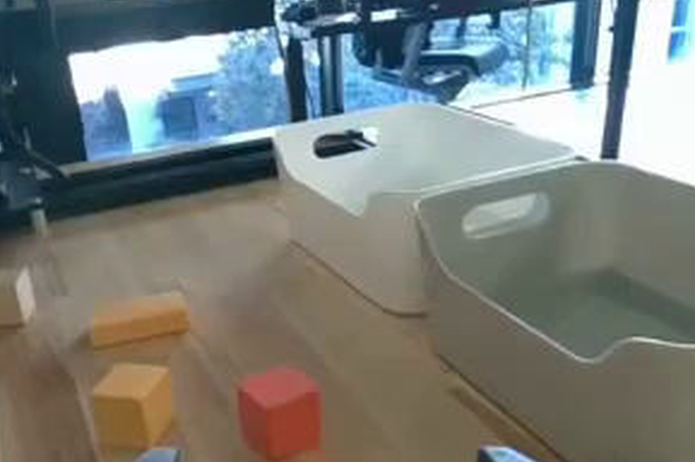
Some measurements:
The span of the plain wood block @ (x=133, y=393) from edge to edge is 1.5 inches.
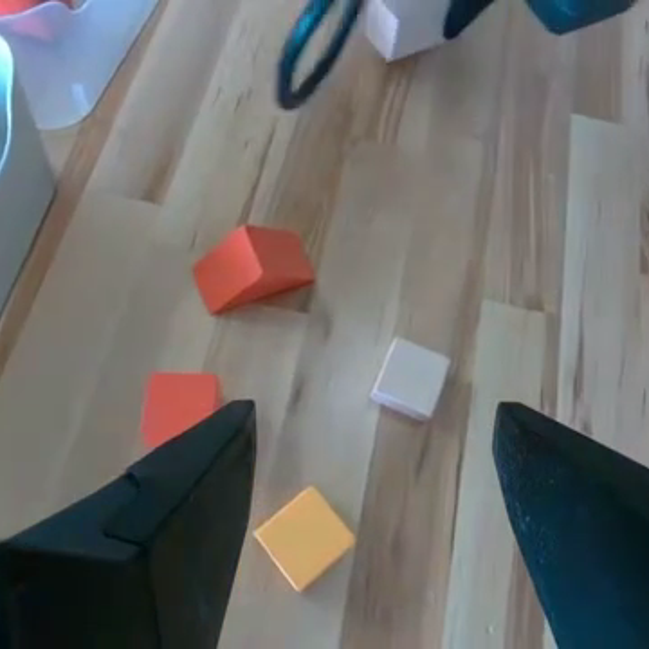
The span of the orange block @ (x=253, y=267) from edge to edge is 1.4 inches.
